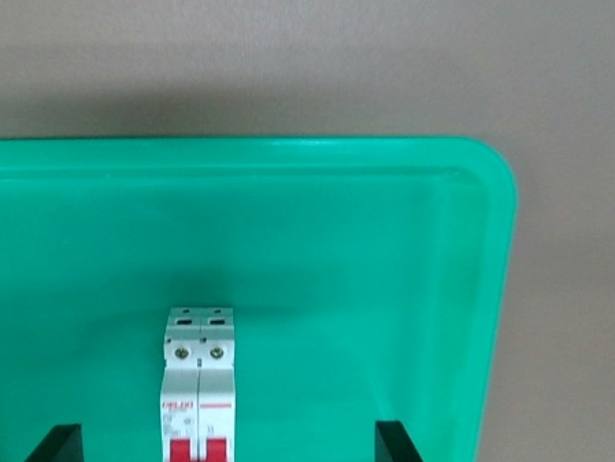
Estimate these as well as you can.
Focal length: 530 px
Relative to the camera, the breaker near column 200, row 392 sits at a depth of 0.247 meters.
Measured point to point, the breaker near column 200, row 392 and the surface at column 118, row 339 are 0.079 meters apart.
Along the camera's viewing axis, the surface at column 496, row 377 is 0.344 meters out.
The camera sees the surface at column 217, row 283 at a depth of 0.296 meters.
